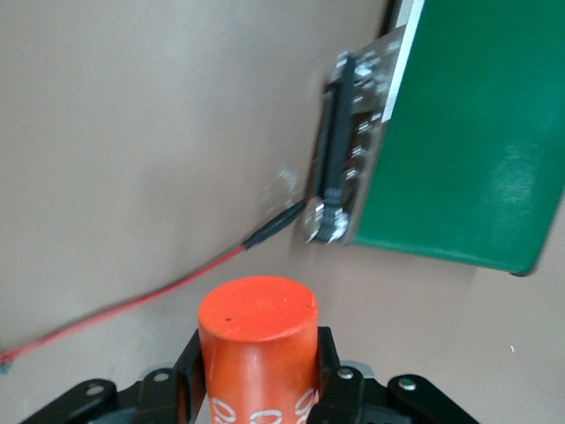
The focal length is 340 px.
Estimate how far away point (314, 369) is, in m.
0.130
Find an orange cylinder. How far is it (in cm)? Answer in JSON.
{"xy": [258, 340], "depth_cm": 11.2}
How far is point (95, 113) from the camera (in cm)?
22.9
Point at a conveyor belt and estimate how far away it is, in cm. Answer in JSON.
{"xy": [459, 141], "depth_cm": 21.5}
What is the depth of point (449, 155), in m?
0.216
